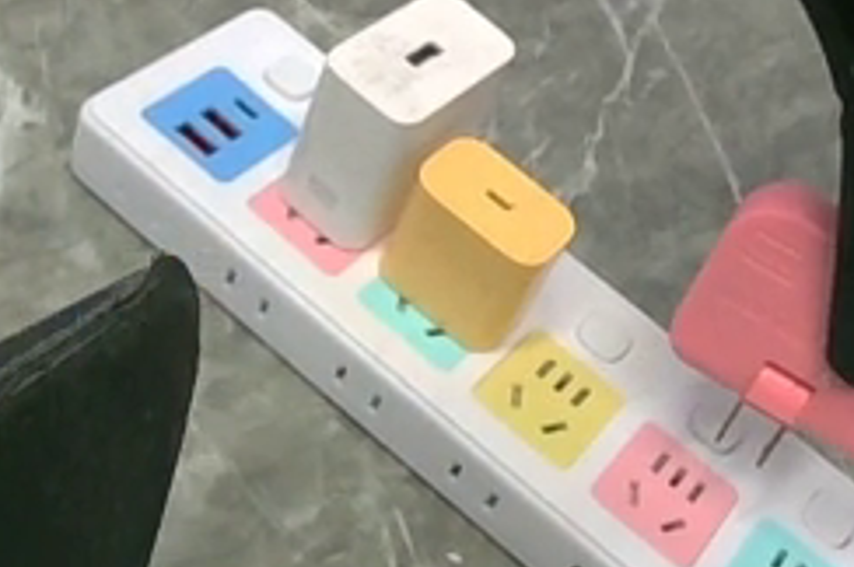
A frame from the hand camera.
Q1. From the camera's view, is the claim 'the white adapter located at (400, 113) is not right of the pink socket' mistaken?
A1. no

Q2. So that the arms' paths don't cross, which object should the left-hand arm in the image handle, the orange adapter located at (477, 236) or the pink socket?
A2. the orange adapter

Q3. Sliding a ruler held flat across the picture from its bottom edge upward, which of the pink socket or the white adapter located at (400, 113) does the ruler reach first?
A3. the pink socket

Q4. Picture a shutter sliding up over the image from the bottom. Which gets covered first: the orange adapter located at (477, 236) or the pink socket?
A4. the pink socket

